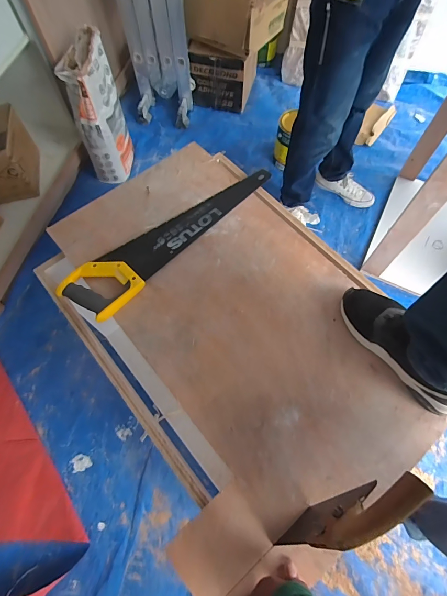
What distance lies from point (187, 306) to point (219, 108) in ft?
4.787

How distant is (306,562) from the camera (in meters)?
0.530

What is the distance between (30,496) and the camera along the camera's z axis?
103.3 centimetres

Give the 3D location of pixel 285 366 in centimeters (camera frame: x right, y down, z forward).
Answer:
(12.5, 13.8, 65.7)

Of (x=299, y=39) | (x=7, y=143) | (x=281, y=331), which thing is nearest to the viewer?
(x=281, y=331)

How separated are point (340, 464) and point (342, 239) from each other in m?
1.045

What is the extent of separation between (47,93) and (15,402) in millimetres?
1345

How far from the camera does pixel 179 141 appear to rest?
1625 mm

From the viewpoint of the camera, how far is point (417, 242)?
1.397 metres

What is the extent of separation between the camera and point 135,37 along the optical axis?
1.449 meters

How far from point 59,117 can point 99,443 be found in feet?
4.977

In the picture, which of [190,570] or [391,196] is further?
[391,196]

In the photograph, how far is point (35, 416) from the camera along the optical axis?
44.82 inches

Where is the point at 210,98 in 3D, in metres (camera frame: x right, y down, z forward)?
(-0.070, -1.043, 1.703)

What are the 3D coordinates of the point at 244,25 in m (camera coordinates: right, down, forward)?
(0.088, -1.130, 1.353)

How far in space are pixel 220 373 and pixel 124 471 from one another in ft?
2.156

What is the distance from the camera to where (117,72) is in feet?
5.715

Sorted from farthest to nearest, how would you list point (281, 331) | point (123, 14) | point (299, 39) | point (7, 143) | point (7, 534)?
point (299, 39)
point (123, 14)
point (7, 143)
point (7, 534)
point (281, 331)

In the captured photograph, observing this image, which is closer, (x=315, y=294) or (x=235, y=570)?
(x=235, y=570)

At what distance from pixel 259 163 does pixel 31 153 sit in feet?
3.278

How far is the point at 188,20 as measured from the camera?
1.454 m

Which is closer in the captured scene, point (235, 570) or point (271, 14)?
point (235, 570)

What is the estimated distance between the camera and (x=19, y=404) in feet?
3.772
